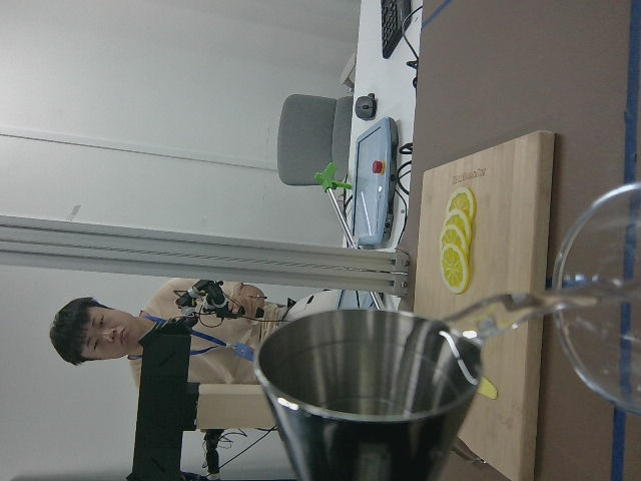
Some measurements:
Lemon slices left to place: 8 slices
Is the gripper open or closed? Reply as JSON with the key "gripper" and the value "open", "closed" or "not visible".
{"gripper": "not visible"}

Give me the direct distance from the grey chair seen at column 310, row 138 to the white wall seen at column 150, row 70.
Best guess: 43 inches.

What's the distance from my viewpoint to the point at column 519, row 179?
That's 18 inches.

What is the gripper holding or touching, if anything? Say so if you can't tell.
Can't tell; possibly the metal cup

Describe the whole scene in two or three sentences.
The view is turned on its side and shows a brown work surface with a wooden cutting board holding lemon slices, with a shiny metal cup and a clear container close to the camera. Behind them are a metal post, a white table with a keyboard and a blue device with a red button, and a grey chair. A person with dark hair and a tan top is in the background against a white wall.

For my depth test, please say which of the point at column 137, row 422 and the point at column 212, row 251 is the farther object.
The point at column 137, row 422, by depth.

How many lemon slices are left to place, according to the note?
8 slices

